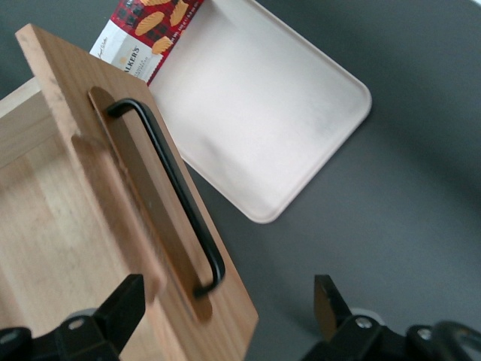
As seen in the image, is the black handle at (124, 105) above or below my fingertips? above
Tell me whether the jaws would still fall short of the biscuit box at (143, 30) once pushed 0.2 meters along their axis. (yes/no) yes
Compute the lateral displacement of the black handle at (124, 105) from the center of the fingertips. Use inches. left: 3.1 inches
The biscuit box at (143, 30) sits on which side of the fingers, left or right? left
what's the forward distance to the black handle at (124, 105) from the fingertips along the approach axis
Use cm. approx. 6.7 centimeters
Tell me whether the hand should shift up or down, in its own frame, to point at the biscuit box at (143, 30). up
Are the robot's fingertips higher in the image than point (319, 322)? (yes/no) yes
